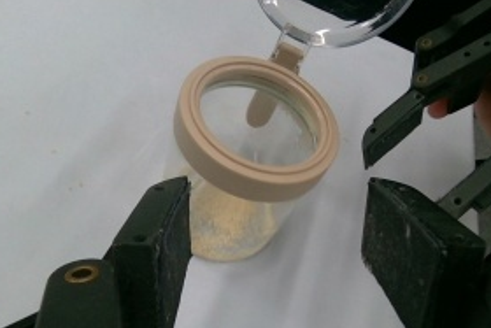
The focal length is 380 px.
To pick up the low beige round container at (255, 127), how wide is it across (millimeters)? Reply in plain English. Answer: The width across the low beige round container at (255, 127) works out to 68 millimeters.
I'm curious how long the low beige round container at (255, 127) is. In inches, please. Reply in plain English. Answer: Lengthwise, the low beige round container at (255, 127) comes in at around 4.4 inches.
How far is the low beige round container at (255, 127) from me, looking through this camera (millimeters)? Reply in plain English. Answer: The distance between the lens and the low beige round container at (255, 127) is 219 millimeters.
